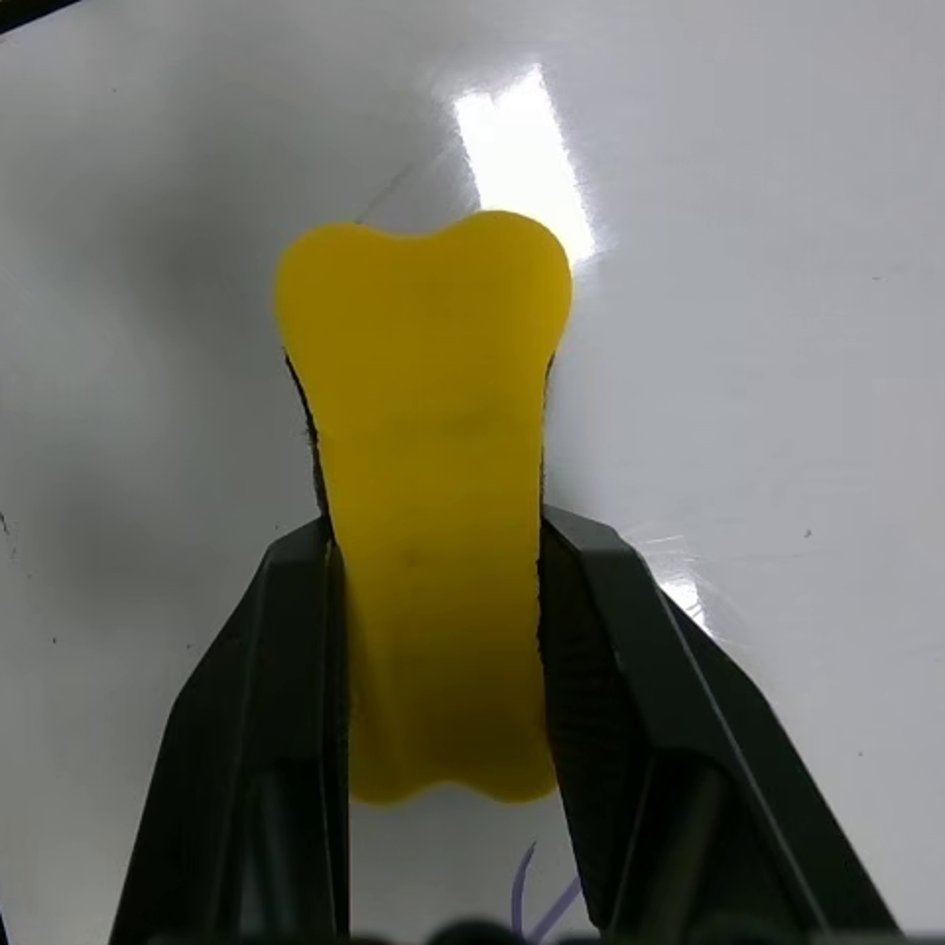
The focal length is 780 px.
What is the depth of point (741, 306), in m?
0.099
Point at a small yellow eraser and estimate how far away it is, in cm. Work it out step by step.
Position in the image: (422, 339)
Edges: (423, 238), (431, 785)
Apparent span = sqrt((431 - 423)^2 + (785 - 238)^2) = 547 px
Actual span ≈ 6.2 cm
Distance from the camera = focal length * actual span / apparent span = 780 * 6.2 / 547 = 8.8 cm
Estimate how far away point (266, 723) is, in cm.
6.5
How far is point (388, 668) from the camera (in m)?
0.086
